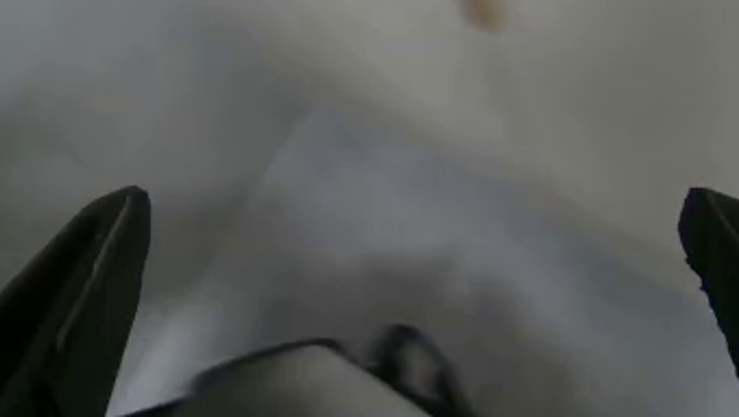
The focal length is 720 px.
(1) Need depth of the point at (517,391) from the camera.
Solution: approx. 0.814 m
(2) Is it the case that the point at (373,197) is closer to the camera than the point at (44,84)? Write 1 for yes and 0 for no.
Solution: 0
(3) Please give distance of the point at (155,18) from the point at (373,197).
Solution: approx. 0.355 m
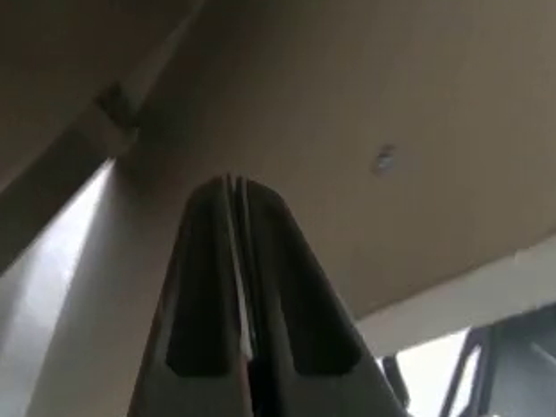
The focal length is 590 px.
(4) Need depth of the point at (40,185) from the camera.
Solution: approx. 0.682 m
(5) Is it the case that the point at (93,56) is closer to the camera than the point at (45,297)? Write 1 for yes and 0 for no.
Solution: 1
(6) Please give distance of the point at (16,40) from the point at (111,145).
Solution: approx. 0.282 m
